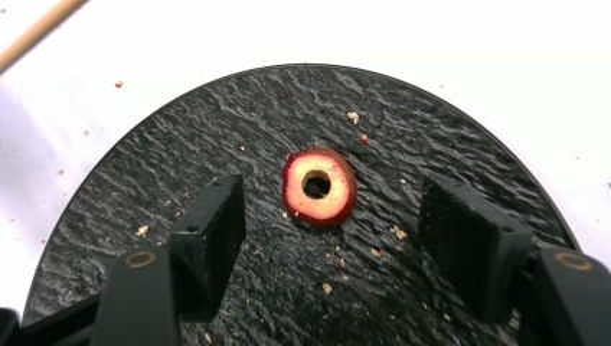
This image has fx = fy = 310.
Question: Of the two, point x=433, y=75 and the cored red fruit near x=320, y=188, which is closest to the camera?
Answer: The cored red fruit near x=320, y=188.

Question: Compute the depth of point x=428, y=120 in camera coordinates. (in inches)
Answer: 5.0in.

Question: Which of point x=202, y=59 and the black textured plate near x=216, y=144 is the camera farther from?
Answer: Point x=202, y=59.

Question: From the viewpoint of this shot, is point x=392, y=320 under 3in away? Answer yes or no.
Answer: No.

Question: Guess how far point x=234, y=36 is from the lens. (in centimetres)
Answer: 17.5cm.

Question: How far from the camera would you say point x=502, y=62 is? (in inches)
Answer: 5.9in.

